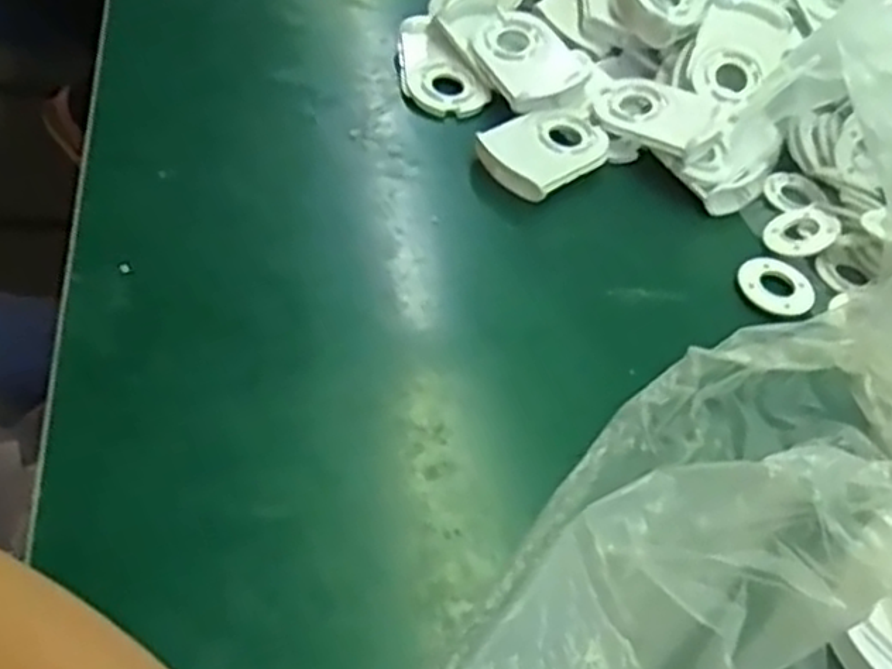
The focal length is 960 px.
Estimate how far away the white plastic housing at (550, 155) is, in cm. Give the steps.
Endpoints: (491, 176), (589, 119)
Physical size: about 6.9 cm
Size in pixels = sqrt((589 - 491)^2 + (176 - 119)^2) = 113 px
Distance from the camera = focal length * physical size / size in pixels = 960 * 6.9 / 113 = 58.6 cm
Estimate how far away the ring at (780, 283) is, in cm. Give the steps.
Endpoints: (739, 266), (812, 309)
Physical size: about 4.9 cm
Size in pixels = sqrt((812 - 739)^2 + (309 - 266)^2) = 85 px
Distance from the camera = focal length * physical size / size in pixels = 960 * 4.9 / 85 = 55.3 cm
